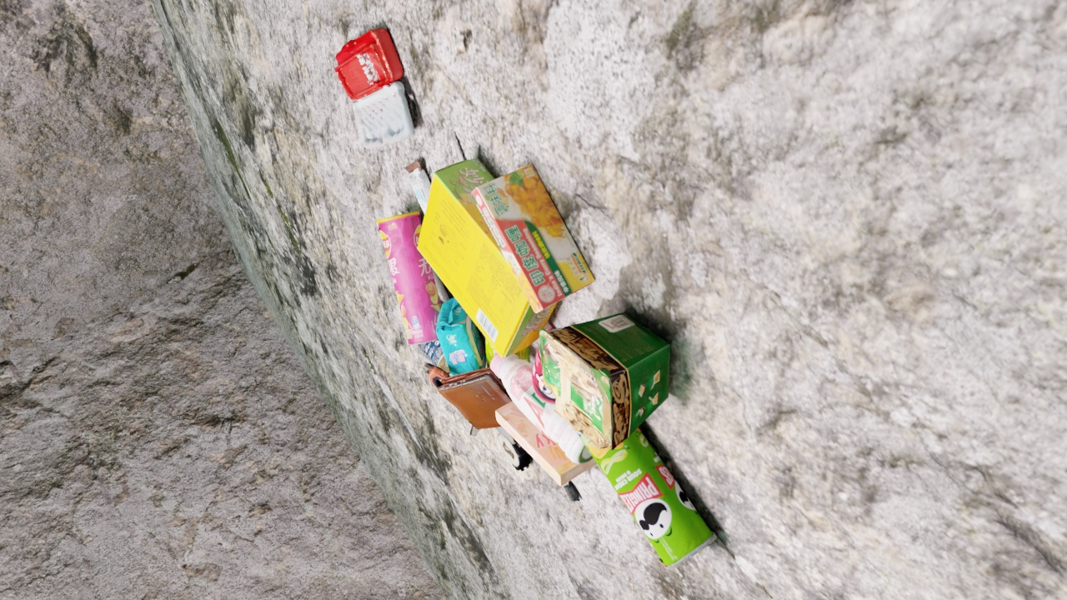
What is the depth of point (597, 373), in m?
0.775
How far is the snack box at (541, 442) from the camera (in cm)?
108.7
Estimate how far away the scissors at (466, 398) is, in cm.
121.5
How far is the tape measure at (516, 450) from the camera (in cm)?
132.3
